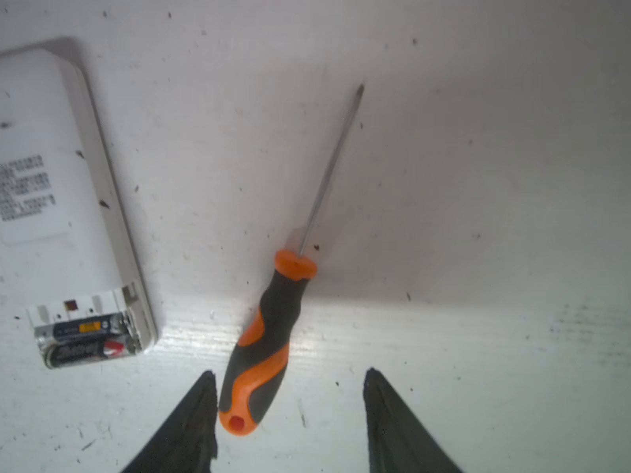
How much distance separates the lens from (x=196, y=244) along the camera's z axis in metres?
0.120

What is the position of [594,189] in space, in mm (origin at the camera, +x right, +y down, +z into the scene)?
(122, -20, 128)

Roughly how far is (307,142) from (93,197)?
9.1 cm

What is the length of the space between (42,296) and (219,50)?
0.125 meters

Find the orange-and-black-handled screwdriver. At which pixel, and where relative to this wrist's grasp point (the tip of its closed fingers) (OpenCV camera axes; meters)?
(263, 356), offset (-0.012, -0.003, 0.015)

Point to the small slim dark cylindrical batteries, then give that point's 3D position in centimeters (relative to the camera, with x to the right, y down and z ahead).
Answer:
[87,342], at (-10.6, 4.6, 11.5)

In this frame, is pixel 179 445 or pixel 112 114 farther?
pixel 112 114

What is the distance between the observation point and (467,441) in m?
0.150

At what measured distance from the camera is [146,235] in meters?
0.118

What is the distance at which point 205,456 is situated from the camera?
0.263ft

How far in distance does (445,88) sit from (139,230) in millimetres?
147

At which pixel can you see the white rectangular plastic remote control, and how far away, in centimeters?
(38, 184), 9.6 centimeters

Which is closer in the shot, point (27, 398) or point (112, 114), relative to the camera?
point (112, 114)

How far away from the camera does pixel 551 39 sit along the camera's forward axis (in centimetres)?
11.6

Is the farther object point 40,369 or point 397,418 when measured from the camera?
point 40,369

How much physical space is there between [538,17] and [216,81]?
0.133 m

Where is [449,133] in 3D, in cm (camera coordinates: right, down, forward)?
(5.7, -4.2, 12.0)

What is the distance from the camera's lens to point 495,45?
0.377 ft

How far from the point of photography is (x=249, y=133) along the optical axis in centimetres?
11.3

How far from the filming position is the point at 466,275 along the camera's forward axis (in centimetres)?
13.2
